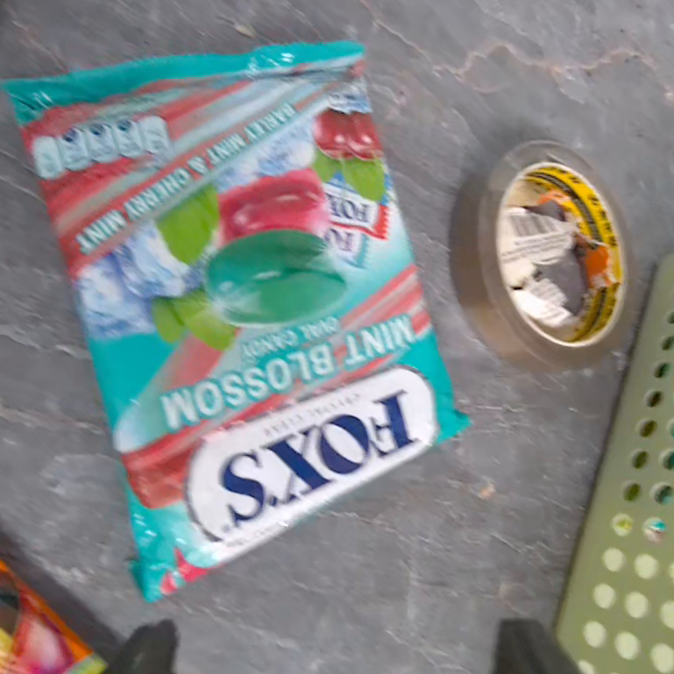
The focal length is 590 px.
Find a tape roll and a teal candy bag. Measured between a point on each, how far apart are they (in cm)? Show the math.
Tape roll: pixel (543, 272), depth ≈ 28.7 cm
Teal candy bag: pixel (216, 188), depth ≈ 20.1 cm
Offset across the image ≈ 14.4 cm
Depth offset = 28.7 − 20.1 = 8.6 cm
Total distance = √(offset across the image² + depth offset²) = √(14.4² + 8.6²) = 16.8 cm
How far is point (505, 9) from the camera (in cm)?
30.6
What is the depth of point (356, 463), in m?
0.211
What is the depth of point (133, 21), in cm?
21.8
